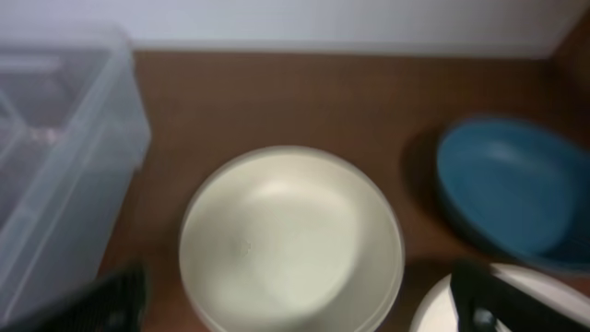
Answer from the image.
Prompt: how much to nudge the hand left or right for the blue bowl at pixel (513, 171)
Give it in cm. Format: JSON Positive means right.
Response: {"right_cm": 29.5}

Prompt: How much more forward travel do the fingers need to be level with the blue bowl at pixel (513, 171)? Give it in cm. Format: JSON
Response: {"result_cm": 29.0}

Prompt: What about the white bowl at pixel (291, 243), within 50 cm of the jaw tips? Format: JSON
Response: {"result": true}

